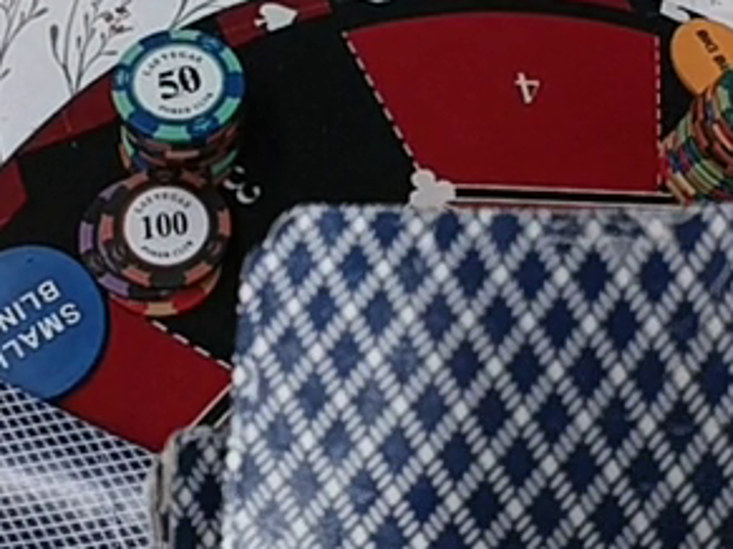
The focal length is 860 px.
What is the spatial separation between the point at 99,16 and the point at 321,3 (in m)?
0.082

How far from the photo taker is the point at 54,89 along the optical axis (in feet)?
0.911

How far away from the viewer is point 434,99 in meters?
0.302

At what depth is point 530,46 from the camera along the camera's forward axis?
1.050 ft

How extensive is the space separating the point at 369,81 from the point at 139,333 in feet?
0.394

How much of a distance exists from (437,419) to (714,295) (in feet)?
0.060

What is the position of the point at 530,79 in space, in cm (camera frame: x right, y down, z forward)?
(6.1, -7.4, 31.4)

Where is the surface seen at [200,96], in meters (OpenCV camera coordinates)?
(-0.049, -0.051, 0.245)

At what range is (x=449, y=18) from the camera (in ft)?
1.043

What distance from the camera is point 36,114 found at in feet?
0.895

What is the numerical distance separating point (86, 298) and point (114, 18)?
108 mm

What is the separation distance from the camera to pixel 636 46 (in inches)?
13.08

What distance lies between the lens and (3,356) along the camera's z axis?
236 mm

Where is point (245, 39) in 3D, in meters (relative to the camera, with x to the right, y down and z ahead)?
(-0.044, -0.083, 0.297)

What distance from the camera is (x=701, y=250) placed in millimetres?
47

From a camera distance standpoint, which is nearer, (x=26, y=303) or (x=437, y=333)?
(x=437, y=333)

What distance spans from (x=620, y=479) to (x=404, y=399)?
14mm

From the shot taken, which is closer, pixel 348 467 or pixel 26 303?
pixel 348 467

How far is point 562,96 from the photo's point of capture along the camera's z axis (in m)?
0.314

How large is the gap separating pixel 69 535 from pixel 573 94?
234 mm

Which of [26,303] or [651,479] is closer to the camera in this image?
[651,479]
